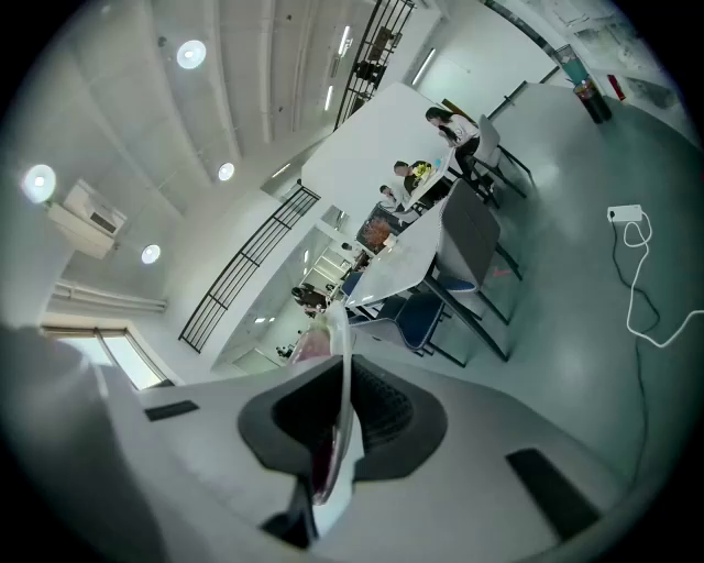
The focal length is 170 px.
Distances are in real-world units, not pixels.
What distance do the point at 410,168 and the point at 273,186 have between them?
5586 millimetres

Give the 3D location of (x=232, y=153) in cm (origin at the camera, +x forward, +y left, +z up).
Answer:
(427.3, 415.3, 437.7)

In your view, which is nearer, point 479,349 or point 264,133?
point 479,349

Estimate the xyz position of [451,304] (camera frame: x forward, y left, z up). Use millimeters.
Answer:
(643, -430, -112)

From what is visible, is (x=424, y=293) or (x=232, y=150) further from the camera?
(x=232, y=150)

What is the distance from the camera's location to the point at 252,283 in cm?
439.4

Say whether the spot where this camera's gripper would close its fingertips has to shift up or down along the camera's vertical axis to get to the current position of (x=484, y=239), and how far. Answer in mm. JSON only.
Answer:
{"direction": "up", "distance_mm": 236}

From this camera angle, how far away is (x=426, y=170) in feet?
5.58

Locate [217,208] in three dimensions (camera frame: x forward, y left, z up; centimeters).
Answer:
(444.5, 447.9, 233.0)

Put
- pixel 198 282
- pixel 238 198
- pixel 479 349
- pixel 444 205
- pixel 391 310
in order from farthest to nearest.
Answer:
pixel 238 198, pixel 198 282, pixel 391 310, pixel 479 349, pixel 444 205

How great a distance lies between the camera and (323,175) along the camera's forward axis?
448.7cm

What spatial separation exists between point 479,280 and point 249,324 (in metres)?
6.05

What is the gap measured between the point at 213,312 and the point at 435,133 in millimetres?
6694

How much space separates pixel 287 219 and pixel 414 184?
4.23 m

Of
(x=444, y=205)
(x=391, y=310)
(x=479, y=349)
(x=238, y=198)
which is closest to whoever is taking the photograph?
(x=444, y=205)

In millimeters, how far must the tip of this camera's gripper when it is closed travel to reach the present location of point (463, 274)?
726

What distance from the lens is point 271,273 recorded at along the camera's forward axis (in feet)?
15.01

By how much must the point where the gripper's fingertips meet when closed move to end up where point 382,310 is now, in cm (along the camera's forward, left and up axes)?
(145.0, -30.7, -26.2)

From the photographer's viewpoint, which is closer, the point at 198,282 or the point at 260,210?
the point at 198,282

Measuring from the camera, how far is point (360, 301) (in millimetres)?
1197

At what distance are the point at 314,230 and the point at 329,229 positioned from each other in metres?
0.58

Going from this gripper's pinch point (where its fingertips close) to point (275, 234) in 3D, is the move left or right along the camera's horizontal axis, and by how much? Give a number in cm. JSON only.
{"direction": "left", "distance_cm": 237.0}

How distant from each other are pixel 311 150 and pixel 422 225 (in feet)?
25.16

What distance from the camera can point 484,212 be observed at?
64.5cm

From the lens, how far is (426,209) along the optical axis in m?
1.96

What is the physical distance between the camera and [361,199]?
4.45 m

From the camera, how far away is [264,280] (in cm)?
449.3
